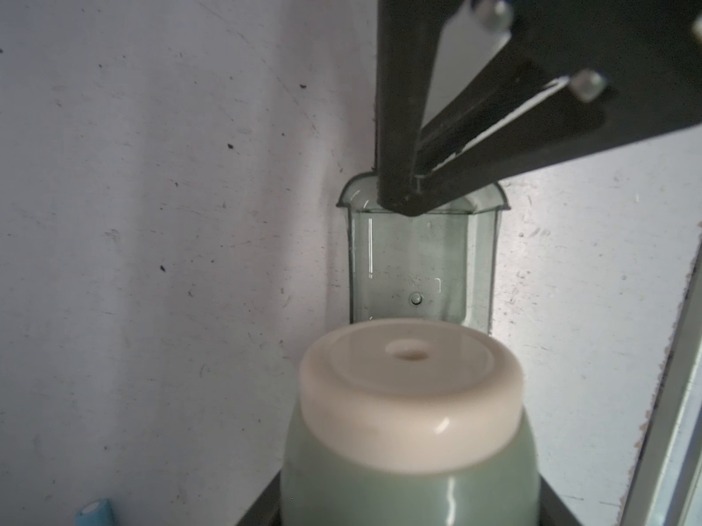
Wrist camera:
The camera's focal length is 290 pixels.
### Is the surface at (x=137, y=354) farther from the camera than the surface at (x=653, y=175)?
yes

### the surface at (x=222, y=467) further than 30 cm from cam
no

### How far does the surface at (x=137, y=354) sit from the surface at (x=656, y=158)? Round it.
24 cm

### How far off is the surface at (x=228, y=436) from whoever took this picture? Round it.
14 cm

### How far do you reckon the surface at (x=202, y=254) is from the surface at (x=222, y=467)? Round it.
9 cm

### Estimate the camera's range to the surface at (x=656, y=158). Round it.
11 cm

